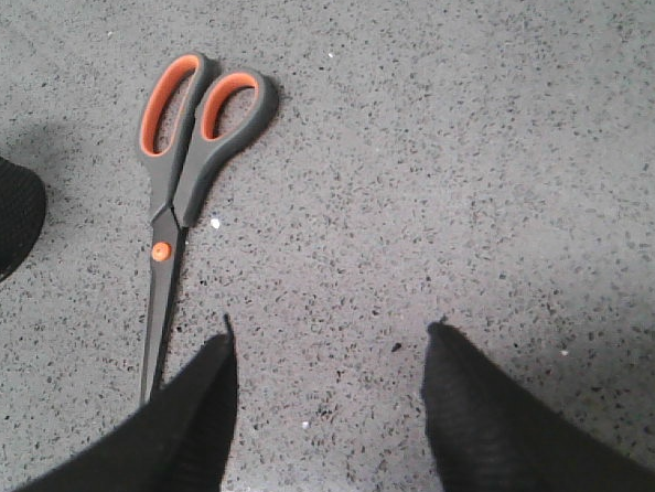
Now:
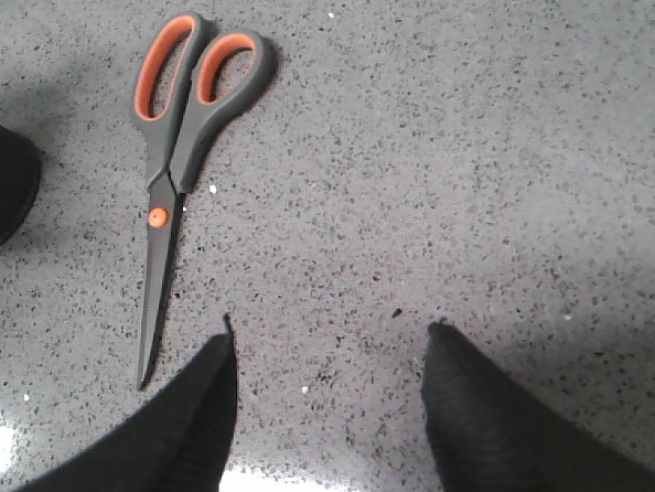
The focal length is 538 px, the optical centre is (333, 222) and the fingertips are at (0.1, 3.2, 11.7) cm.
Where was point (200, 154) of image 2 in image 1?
[203, 189]
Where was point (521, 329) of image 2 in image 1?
[518, 364]
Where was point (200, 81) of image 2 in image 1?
[203, 117]
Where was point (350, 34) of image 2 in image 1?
[349, 73]
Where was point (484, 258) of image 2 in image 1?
[482, 293]
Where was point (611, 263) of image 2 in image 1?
[606, 298]
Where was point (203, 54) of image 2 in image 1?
[207, 92]
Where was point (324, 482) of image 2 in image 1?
out of view
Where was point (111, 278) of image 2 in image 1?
[114, 311]
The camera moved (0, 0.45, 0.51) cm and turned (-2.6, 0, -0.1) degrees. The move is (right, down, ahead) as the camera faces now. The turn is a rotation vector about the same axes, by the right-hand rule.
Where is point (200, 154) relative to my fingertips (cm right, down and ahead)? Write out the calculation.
Same point in image 1: (203, 189)
Lens distortion: small
Without the rotation = (203, 189) rotated by (2.6, 0, 0.1) degrees = (203, 164)
Disparity in y = 164 - 154 = 10 px
Pixels from centre = 164 - 222 = -58 px
Depth = (focal length * move down - pixels from centre * move ahead) / disparity = (538 * 0.45 - (-58) * 0.51) / 10 = (242.1 - (-29.58)) / 10 = 271.68 / 10 = 27.2 cm
Right of the camera = (x - centre x) * depth / focal length = (200 - 333) * 27.2 / 538 = -6.7 cm
Down from the camera = (y - centre y) * depth / focal length = (154 - 222) * 27.2 / 538 = -3.4 cm
Offset = (right, down, depth) - fingertips = (-6.7, -3.4, 27.2) - (0.1, 3.2, 11.7) = (-6.8, -6.6, 15.5) cm
Would the fingertips close on that exact spot? no
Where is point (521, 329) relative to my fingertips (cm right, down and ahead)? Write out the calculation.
Same point in image 1: (518, 364)
Lens distortion: small
Without the rotation = (518, 364) rotated by (2.6, 0, 0.1) degrees = (516, 338)
Disparity in y = 338 - 329 = 9 px, too small to triangulate
Depth ≈ 20.7 cm
Right of the camera = (x - centre x) * depth / focal length = (521 - 333) * 20.7 / 538 = 7.2 cm
Down from the camera = (y - centre y) * depth / focal length = (329 - 222) * 20.7 / 538 = 4.1 cm
Offset = (right, down, depth) - fingertips = (7.2, 4.1, 20.7) - (0.1, 3.2, 11.7) = (7.1, 0.9, 9.0) cm
Would the fingertips close on that exact spot? no
